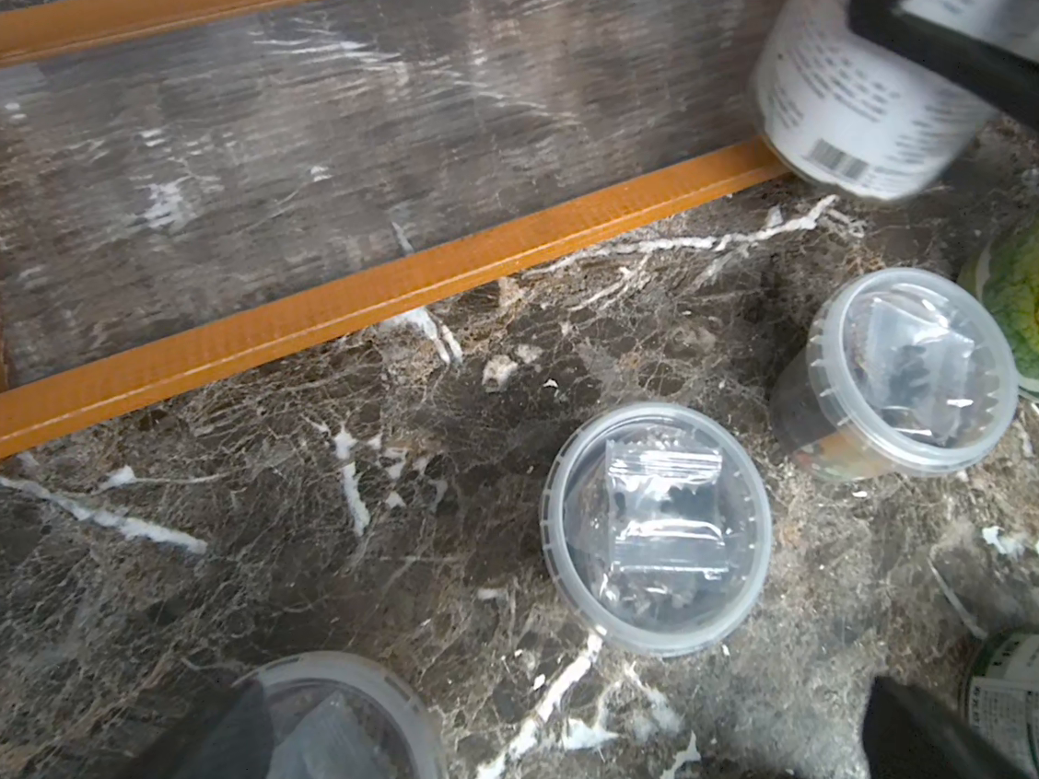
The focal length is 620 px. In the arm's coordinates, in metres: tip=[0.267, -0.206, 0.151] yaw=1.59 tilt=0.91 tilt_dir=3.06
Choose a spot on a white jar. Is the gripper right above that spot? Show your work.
White jar: at (855, 80)
Where the gripper would land: (521, 685)
Gap right in the picture ≈ 0.102 m
Gap up in the picture ≈ 0.175 m
Picture right, in the arm's axes = (cos(yaw), sin(yaw)) = (cos(1.59), sin(1.59)) = (-0.019, 1.000)
Picture up, in the arm's axes = (-sin(yaw), cos(yaw)) = (-1.000, -0.019)
Move = gap right · picture right + gap up · picture up = 0.102 · (-0.019, 1.000) + 0.175 · (-1.000, -0.019) = (-0.177, 0.099) m
Goal = tip + move = (0.267, -0.206) + (-0.177, 0.099) = (0.090, -0.107) m
Distance to move = √((-0.177)² + 0.099²) = 0.203 m
Lined up (within 0.02 m)? 0.203 ≥ 0.02, so no
